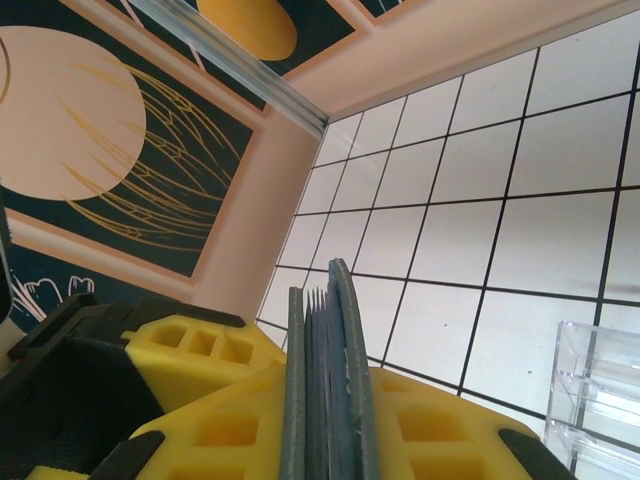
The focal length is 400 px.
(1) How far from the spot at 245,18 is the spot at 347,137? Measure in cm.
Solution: about 25.5 centimetres
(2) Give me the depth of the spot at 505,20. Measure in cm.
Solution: about 48.6 centimetres
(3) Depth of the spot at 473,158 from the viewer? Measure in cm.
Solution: about 46.8 centimetres
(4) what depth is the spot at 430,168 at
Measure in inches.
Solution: about 20.3 inches
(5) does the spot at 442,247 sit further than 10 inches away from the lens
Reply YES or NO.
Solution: YES
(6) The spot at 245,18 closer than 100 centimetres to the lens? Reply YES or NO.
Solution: YES
